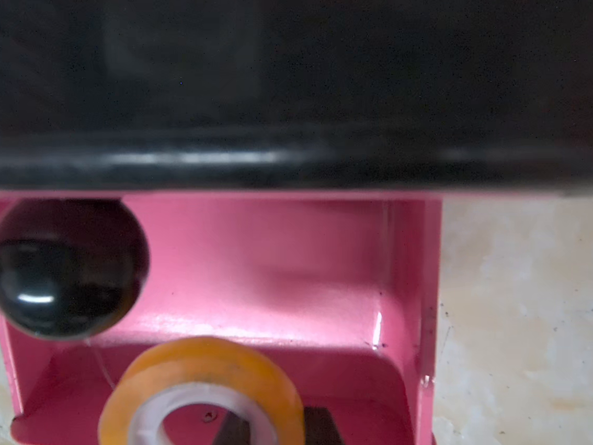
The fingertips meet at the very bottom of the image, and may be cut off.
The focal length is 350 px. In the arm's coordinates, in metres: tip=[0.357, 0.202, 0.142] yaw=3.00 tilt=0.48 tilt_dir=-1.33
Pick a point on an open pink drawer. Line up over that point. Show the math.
Open pink drawer: pixel (284, 277)
Where the gripper would land: (274, 437)
Offset right in the image ≈ -0.009 m (as if seen from straight overhead; perspective puts the point's pixel right of the landing spot)
Offset up in the image ≈ 0.032 m
Image right, in the arm's axes = (cos(yaw), sin(yaw)) = (cos(3.00), sin(3.00)) = (-0.990, 0.141)
Image up, in the arm's axes = (-sin(yaw), cos(yaw)) = (-0.141, -0.990)
Move = offset right · image right + offset up · image up = -0.009 · (-0.990, 0.141) + 0.032 · (-0.141, -0.990) = (0.004, -0.033) m
New position = tip + move = (0.357, 0.202) + (0.004, -0.033) = (0.361, 0.169) m
Length of the move = √(0.004² + (-0.033)²) = 0.033 m
Lined up to begin with (within 0.02 m)? 0.033 ≥ 0.02, so no
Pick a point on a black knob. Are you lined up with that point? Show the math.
Black knob: pixel (64, 267)
Where the gripper would land: (274, 437)
Offset right in the image ≈ -0.036 m
Offset up in the image ≈ 0.045 m
Image right, in the arm's axes = (cos(yaw), sin(yaw)) = (cos(3.00), sin(3.00)) = (-0.990, 0.141)
Image up, in the arm's axes = (-sin(yaw), cos(yaw)) = (-0.141, -0.990)
Move = offset right · image right + offset up · image up = -0.036 · (-0.990, 0.141) + 0.045 · (-0.141, -0.990) = (0.029, -0.050) m
New position = tip + move = (0.357, 0.202) + (0.029, -0.050) = (0.386, 0.152) m
Length of the move = √(0.029² + (-0.050)²) = 0.058 m
Lined up (within 0.02 m)? 0.058 ≥ 0.02, so no
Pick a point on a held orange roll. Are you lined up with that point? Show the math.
Held orange roll: pixel (202, 363)
Where the gripper would land: (274, 437)
Offset right in the image ≈ -0.016 m
Offset up in the image ≈ 0.022 m
Image right, in the arm's axes = (cos(yaw), sin(yaw)) = (cos(3.00), sin(3.00)) = (-0.990, 0.141)
Image up, in the arm's axes = (-sin(yaw), cos(yaw)) = (-0.141, -0.990)
Move = offset right · image right + offset up · image up = -0.016 · (-0.990, 0.141) + 0.022 · (-0.141, -0.990) = (0.013, -0.024) m
New position = tip + move = (0.357, 0.202) + (0.013, -0.024) = (0.370, 0.178) m
Length of the move = √(0.013² + (-0.024)²) = 0.027 m
Lined up (within 0.02 m)? 0.027 ≥ 0.02, so no
